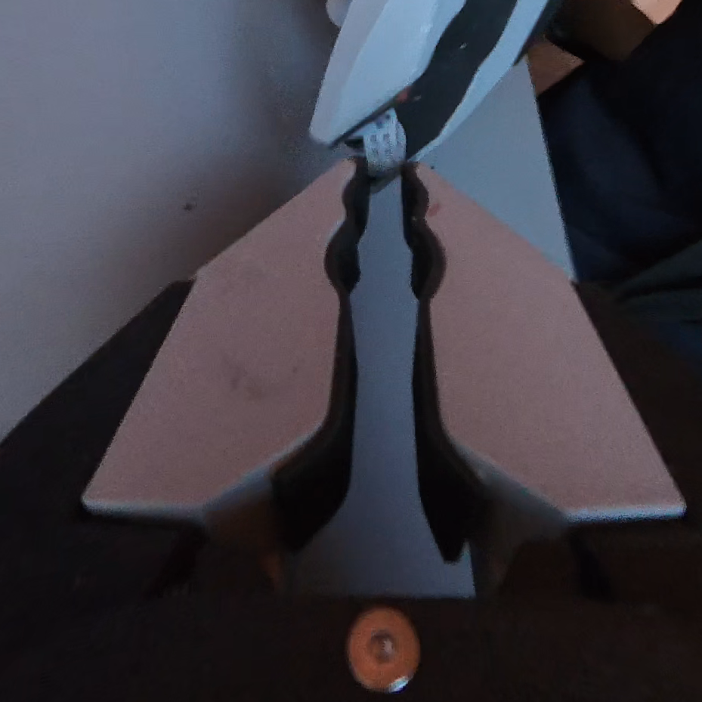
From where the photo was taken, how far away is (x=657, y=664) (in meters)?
0.054

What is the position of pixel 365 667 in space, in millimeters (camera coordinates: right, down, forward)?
(2, 25, 59)

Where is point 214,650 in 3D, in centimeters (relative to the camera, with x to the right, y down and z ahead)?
(-1.0, 2.3, 5.7)

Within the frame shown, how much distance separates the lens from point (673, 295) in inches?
11.06

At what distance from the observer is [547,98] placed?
0.352m

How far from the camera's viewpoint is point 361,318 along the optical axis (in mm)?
186

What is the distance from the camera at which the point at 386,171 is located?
13.6cm

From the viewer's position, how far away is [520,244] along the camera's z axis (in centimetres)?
10.0

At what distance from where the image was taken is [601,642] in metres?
0.055

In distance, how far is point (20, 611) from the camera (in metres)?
0.064

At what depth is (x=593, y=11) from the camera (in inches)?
17.51

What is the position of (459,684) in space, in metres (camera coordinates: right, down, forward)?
(0.009, 0.025, 0.054)
